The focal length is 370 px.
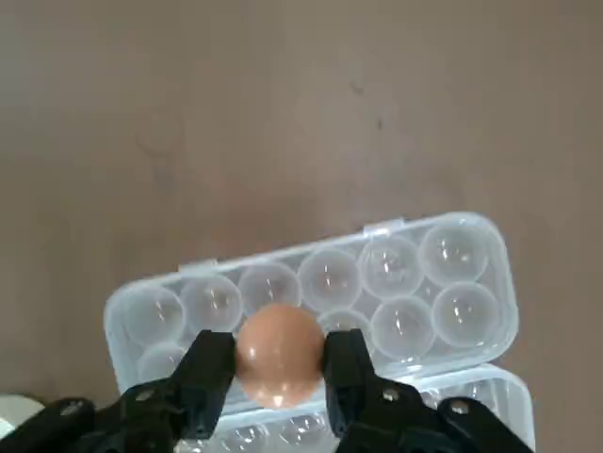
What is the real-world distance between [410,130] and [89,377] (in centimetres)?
34.9

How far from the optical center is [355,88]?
301 mm

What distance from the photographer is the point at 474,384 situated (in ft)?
0.90

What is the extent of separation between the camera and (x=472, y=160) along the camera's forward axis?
297 mm

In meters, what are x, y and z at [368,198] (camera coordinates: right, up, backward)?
(0.053, 0.026, -0.303)

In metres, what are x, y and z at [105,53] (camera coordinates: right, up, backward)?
(-0.171, 0.152, -0.310)

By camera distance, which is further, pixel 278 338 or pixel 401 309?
pixel 401 309

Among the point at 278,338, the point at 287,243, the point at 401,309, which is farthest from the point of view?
the point at 287,243

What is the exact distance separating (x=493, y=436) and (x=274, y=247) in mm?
239

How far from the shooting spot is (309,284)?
28.7 cm

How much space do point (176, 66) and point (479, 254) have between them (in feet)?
0.95

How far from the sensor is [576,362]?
296 mm

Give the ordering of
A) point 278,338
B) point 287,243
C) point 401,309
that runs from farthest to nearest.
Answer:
point 287,243 → point 401,309 → point 278,338

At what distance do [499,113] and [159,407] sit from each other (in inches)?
12.37

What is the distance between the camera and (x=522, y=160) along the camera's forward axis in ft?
0.97

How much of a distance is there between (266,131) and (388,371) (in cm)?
21.5

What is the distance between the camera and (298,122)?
11.97 inches

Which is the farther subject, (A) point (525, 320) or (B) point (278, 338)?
(A) point (525, 320)

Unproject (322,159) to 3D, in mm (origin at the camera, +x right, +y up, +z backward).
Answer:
(15, 59, -304)

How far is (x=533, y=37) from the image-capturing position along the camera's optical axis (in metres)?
0.29

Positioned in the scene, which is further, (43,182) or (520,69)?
(43,182)

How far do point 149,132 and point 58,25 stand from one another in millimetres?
121

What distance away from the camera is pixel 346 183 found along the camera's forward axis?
0.30 metres
